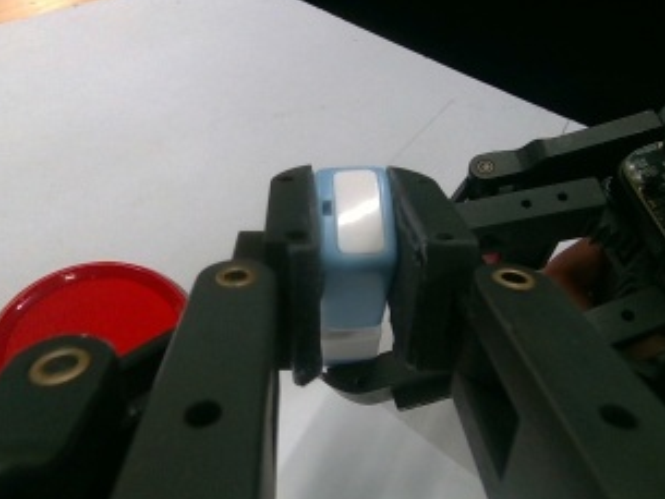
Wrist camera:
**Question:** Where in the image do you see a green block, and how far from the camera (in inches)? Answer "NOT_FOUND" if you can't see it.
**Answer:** NOT_FOUND

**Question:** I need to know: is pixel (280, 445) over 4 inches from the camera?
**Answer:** yep

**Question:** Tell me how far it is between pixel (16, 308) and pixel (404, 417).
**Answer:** ~6.3 inches

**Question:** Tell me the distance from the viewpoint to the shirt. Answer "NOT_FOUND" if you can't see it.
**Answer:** NOT_FOUND

